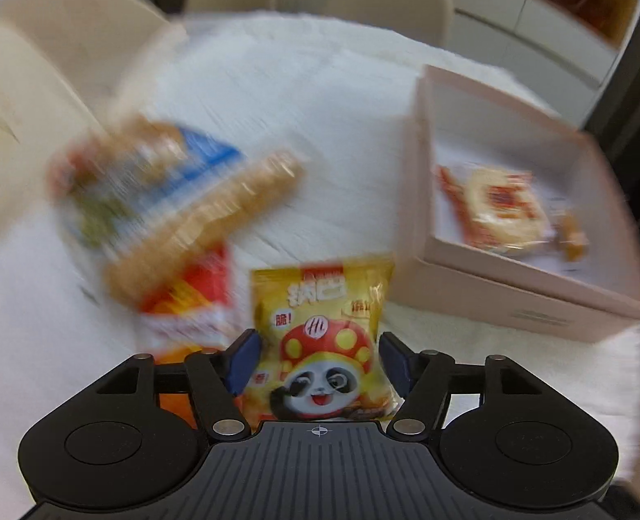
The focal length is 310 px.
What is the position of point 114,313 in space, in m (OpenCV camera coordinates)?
(-0.128, 0.033, 0.157)

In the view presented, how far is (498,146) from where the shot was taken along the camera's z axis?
24.4 cm

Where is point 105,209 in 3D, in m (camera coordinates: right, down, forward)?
(-0.153, -0.037, 0.176)

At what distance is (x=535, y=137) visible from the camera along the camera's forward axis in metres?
0.22

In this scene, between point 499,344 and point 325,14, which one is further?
point 325,14

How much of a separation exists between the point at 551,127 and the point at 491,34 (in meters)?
0.93

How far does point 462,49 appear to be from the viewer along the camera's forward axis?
0.83 m

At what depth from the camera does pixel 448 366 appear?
3.34 inches

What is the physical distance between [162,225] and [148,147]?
0.200ft

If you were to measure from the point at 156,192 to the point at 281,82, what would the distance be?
7.27 inches

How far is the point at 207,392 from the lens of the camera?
0.07m

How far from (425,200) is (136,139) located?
0.19m

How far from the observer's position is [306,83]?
0.28 m

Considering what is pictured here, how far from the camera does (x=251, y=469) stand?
4.8 cm

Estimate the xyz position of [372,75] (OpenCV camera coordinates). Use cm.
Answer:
(6.0, -20.9, 29.8)

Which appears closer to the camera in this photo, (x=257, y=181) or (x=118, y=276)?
(x=118, y=276)

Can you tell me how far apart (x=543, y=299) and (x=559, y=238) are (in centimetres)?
13.0

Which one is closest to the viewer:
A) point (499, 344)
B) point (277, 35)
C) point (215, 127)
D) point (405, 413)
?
point (405, 413)

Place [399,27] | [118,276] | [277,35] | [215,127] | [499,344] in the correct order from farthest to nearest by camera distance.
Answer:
[399,27] → [277,35] → [215,127] → [499,344] → [118,276]

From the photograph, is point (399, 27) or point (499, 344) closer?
point (499, 344)

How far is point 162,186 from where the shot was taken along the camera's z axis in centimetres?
17.8

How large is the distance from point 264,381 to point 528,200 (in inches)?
9.00

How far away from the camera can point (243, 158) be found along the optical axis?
0.22 metres
